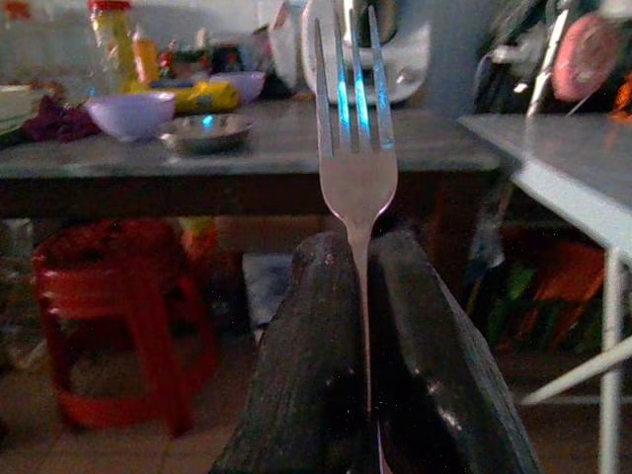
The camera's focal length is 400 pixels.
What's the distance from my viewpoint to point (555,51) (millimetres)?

769 mm

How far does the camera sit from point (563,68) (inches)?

28.7 in

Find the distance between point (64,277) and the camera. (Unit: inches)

32.5 in

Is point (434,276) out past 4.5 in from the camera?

No

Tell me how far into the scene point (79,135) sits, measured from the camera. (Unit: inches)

27.5 in

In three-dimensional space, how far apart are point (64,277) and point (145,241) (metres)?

0.171 m

